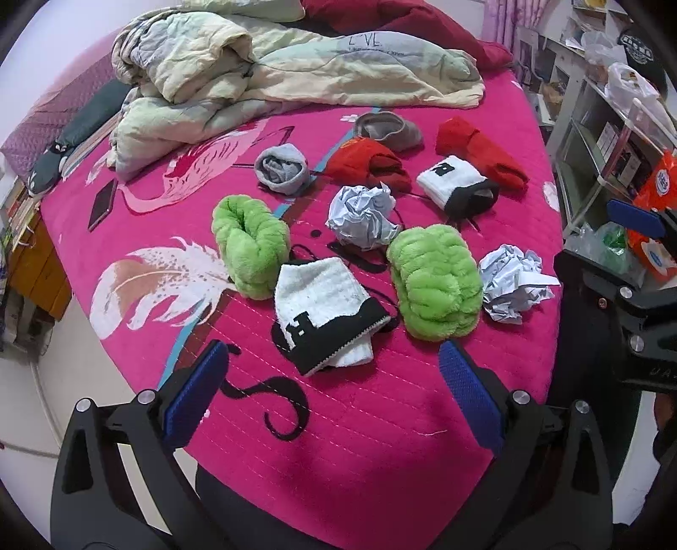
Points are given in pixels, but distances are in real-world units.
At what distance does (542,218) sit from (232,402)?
1.295ft

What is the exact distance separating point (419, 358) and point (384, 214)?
123mm

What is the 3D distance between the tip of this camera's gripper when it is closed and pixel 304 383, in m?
0.081

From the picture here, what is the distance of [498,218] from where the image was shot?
9.52 inches

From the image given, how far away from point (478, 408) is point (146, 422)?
0.108 metres

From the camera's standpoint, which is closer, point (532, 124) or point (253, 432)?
point (253, 432)

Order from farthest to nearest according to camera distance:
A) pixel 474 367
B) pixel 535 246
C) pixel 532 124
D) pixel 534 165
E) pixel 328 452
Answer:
pixel 532 124, pixel 534 165, pixel 535 246, pixel 328 452, pixel 474 367

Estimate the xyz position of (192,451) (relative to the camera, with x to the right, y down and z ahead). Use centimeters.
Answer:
(-12.7, 16.7, 17.0)

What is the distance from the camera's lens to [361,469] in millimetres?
152

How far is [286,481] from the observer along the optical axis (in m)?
0.153

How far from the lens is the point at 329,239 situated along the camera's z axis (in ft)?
0.821

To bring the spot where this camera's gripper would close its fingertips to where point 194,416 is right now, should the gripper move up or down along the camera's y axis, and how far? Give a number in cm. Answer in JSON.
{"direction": "down", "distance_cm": 1.8}

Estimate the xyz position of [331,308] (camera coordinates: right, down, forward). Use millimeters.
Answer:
(0, 26, 171)

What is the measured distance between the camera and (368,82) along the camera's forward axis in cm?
36.4

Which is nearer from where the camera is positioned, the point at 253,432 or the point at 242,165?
the point at 253,432

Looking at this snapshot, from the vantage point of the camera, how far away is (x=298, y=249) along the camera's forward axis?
0.821 ft

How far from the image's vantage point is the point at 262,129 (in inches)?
15.94

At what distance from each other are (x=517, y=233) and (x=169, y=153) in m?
0.620

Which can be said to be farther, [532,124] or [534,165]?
[532,124]

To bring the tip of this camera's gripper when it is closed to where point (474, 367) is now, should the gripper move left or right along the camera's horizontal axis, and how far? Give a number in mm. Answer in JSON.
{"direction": "right", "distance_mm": 55}

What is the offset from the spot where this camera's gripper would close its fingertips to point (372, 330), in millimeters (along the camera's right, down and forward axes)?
(28, 6, 39)

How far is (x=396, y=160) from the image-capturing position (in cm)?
26.2

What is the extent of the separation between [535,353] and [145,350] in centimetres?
39.9

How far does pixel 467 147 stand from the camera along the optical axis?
268 millimetres

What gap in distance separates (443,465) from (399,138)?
33.7 cm

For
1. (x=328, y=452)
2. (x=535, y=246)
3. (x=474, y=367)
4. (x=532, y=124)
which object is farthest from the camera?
(x=532, y=124)

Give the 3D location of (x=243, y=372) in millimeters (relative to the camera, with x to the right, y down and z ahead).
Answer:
(-74, 87, 199)
